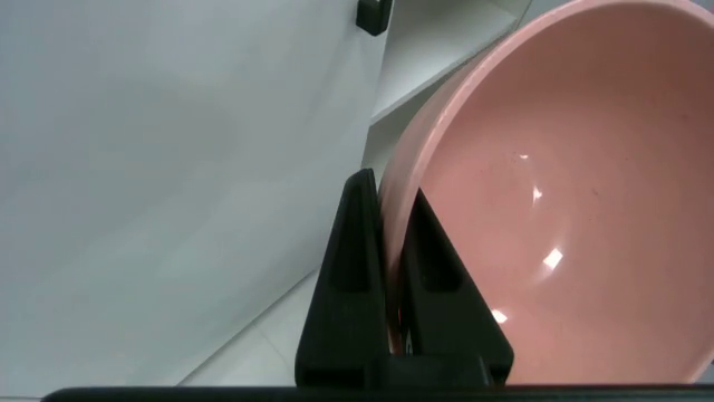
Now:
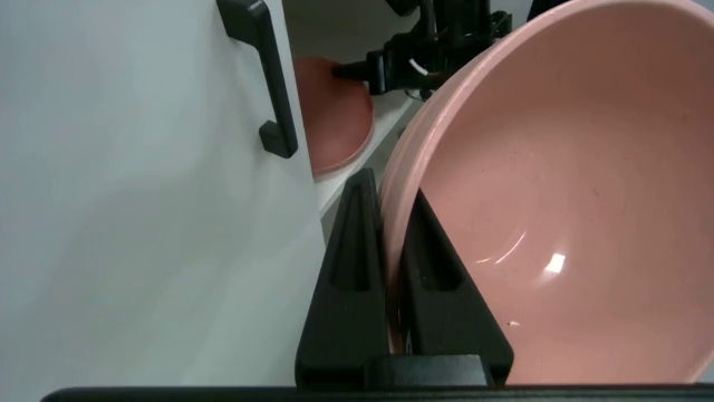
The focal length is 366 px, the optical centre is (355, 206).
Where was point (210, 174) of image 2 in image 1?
[311, 23]
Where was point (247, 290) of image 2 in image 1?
[297, 156]
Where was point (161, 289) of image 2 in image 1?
[243, 112]
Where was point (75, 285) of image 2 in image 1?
[194, 68]
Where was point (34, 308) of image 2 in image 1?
[165, 71]
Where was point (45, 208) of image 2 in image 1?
out of view
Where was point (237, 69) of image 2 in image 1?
out of view
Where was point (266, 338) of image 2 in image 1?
[294, 214]
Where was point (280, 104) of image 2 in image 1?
out of view
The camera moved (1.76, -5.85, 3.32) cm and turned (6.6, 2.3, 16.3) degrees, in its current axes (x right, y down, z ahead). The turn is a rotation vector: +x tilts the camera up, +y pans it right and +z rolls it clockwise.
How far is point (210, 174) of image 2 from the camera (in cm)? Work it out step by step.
In image 1: (311, 23)
Lens distortion: small
Without the rotation = (311, 23) rotated by (-6.6, -2.3, -16.3) degrees = (257, 92)
Shift in y = 92 − 174 = -82 px
Pixels from centre = 92 − 206 = -114 px
Depth = (focal length × move down − pixels from centre × move ahead) / shift = (366 × (-5.85) − (-114) × 3.32) / (-82) = (-2141.1 − (-378.48)) / (-82) = -1762.62 / (-82) = 21.5 cm
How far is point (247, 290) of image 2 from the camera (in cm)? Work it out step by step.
In image 1: (297, 156)
Lens distortion: small
Without the rotation = (297, 156) rotated by (-6.6, -2.3, -16.3) degrees = (277, 218)
Shift in y = 218 − 290 = -72 px
Pixels from centre = 218 − 206 = 12 px
Depth = (focal length × move down − pixels from centre × move ahead) / shift = (366 × (-5.85) − 12 × 3.32) / (-72) = (-2141.1 − 39.84) / (-72) = -2180.94 / (-72) = 30.3 cm
